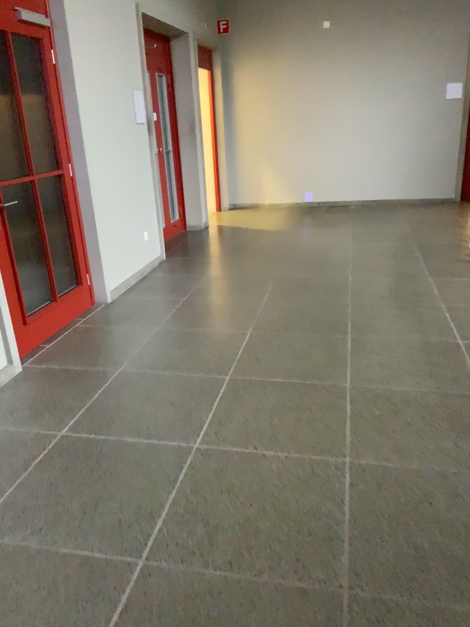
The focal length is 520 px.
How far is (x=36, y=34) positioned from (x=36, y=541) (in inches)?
125

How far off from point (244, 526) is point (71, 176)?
299 centimetres

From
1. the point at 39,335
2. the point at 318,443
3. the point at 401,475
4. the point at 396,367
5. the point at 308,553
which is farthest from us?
the point at 39,335

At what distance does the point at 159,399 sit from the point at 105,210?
82.6 inches

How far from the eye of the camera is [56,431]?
257cm

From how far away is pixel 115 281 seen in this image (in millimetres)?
4570

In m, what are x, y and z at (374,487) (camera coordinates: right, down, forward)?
(0.57, 0.73, 2.09)

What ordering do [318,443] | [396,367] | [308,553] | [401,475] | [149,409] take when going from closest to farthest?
[308,553] < [401,475] < [318,443] < [149,409] < [396,367]

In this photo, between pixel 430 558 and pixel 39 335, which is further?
pixel 39 335

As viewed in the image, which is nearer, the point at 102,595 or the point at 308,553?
the point at 102,595

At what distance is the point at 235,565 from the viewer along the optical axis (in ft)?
5.74

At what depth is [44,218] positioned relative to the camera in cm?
378

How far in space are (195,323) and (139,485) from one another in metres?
1.79

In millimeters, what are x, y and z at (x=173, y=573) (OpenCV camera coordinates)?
(-201, 890, 1732)

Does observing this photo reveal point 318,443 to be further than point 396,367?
No

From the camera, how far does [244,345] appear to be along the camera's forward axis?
3428 mm

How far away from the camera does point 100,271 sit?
427 cm

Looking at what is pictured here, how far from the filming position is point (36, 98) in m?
3.54

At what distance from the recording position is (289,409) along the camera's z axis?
2.67 m

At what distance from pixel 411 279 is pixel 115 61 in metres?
3.20

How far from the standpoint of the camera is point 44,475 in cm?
225

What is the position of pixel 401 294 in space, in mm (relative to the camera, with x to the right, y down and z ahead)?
(1375, -104, 4254)

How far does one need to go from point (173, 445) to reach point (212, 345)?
112 centimetres
